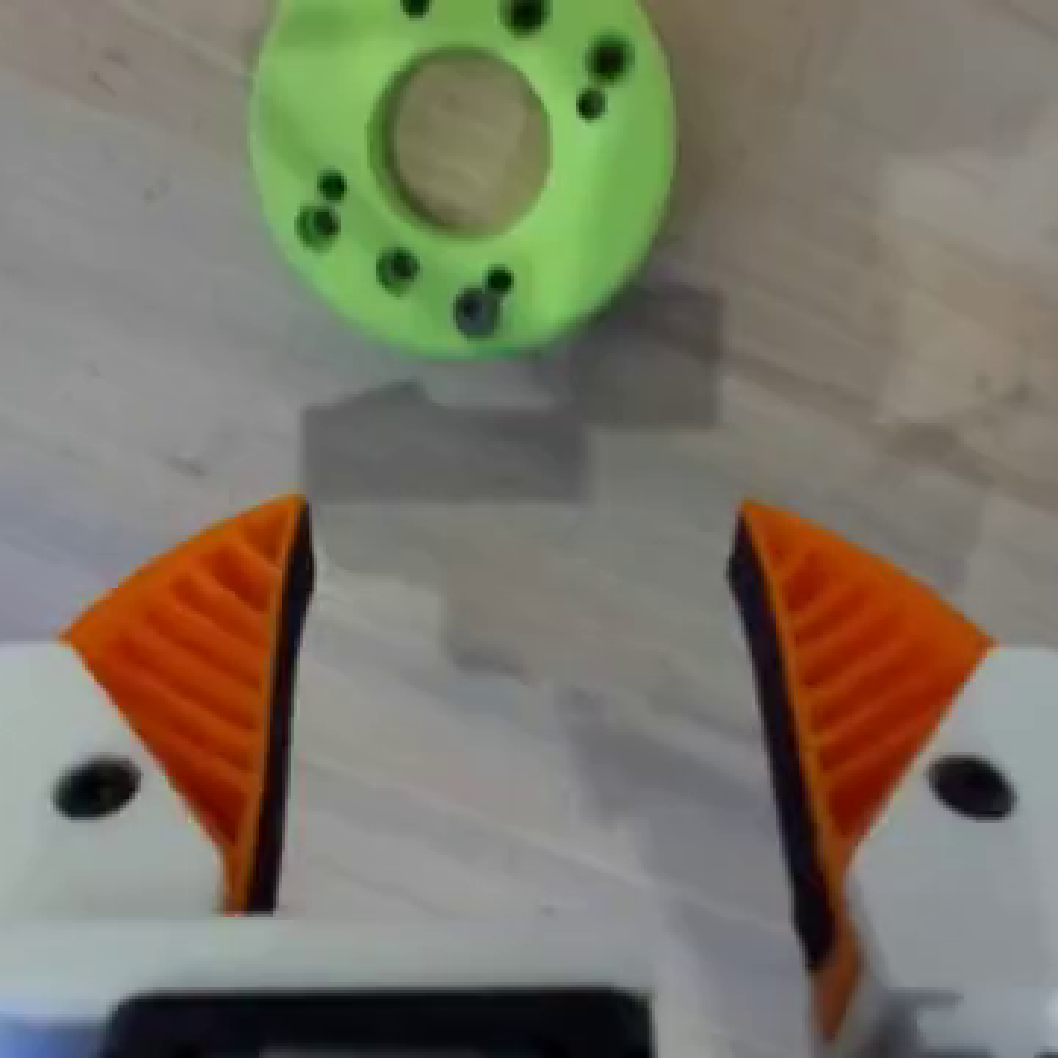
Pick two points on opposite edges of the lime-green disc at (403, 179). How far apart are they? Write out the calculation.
Real size ≈ 8.5 cm
Edge pixels: (254, 179), (671, 179)
Apparent size = 671 - 254 = 417 px
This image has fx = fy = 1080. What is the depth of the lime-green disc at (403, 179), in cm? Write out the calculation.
Distance from the camera = focal length · real size / apparent size = 1080 · 8.5 / 417 = 22.0 cm
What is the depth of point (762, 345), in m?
0.251
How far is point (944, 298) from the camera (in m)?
0.245
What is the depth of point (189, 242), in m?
0.244
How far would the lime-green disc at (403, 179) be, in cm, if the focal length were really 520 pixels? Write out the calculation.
Distance from the camera = focal length · real size / apparent size = 520 · 8.5 / 417 = 10.6 cm
